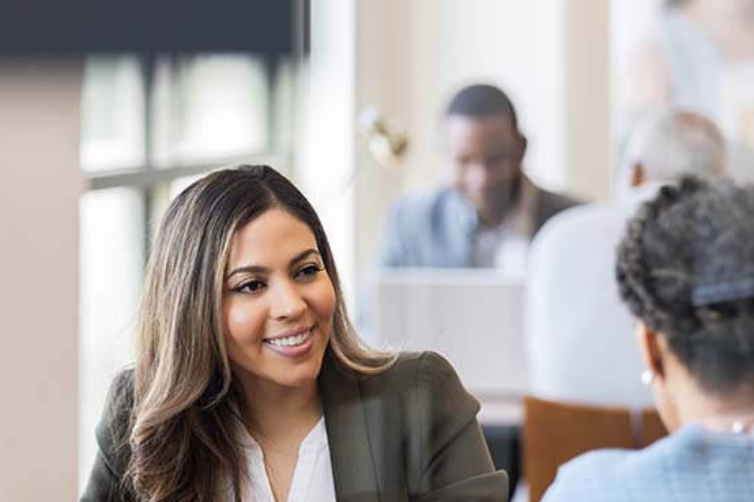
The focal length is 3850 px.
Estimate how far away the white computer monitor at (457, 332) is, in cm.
478.6
